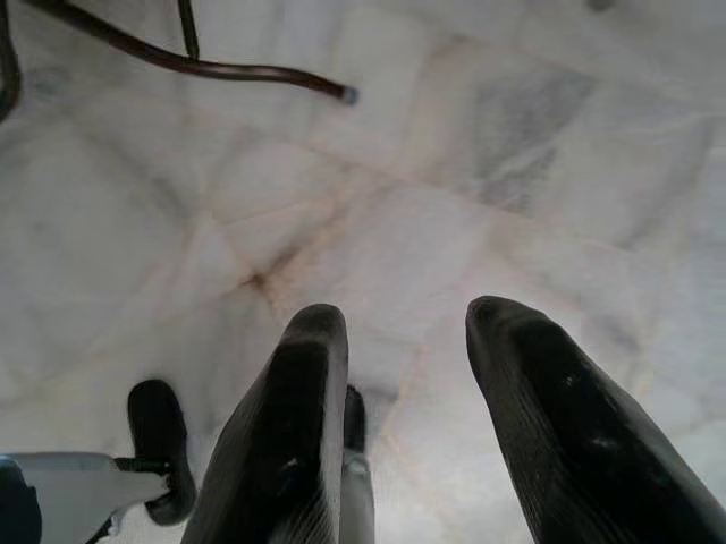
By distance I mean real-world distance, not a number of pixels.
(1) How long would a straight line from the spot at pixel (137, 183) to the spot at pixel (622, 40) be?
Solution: 88.7 cm
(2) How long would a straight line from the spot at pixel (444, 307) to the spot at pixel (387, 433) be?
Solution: 19.4 cm
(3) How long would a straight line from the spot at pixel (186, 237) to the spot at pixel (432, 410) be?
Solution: 45.8 cm
